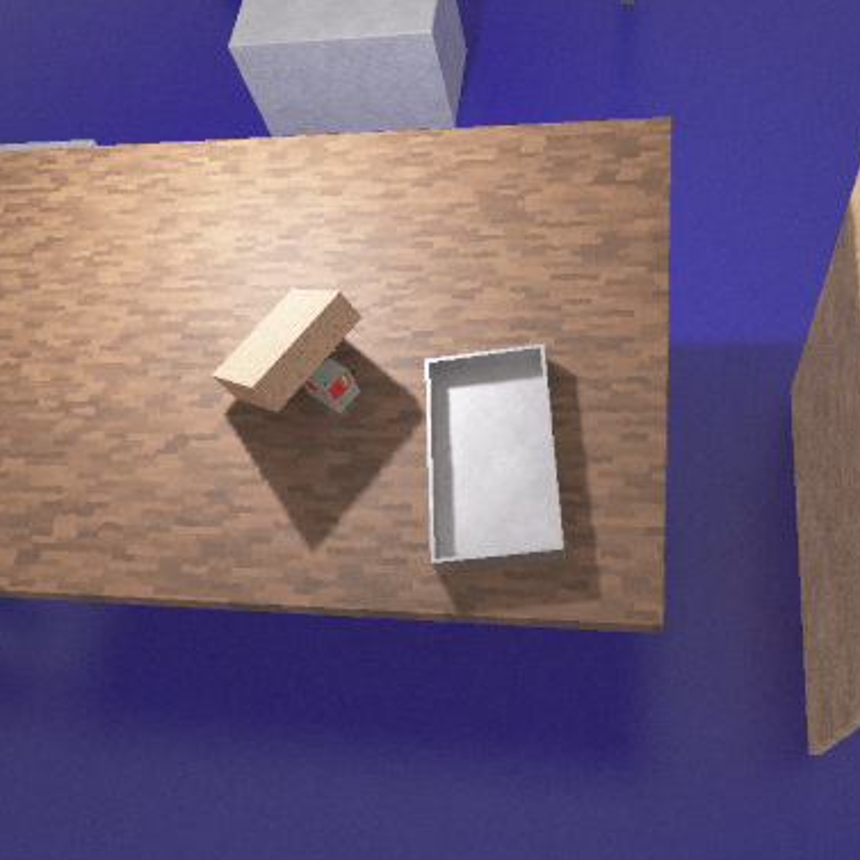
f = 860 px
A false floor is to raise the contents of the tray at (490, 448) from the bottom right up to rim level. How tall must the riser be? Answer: 0.028 m
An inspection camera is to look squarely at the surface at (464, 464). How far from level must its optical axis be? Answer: 90°
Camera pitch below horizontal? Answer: 59°
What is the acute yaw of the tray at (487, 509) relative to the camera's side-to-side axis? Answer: 89°
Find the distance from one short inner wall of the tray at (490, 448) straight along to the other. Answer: 0.276 m
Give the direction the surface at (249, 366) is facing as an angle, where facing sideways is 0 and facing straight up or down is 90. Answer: 58°
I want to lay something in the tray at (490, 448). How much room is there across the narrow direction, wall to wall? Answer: 0.148 m
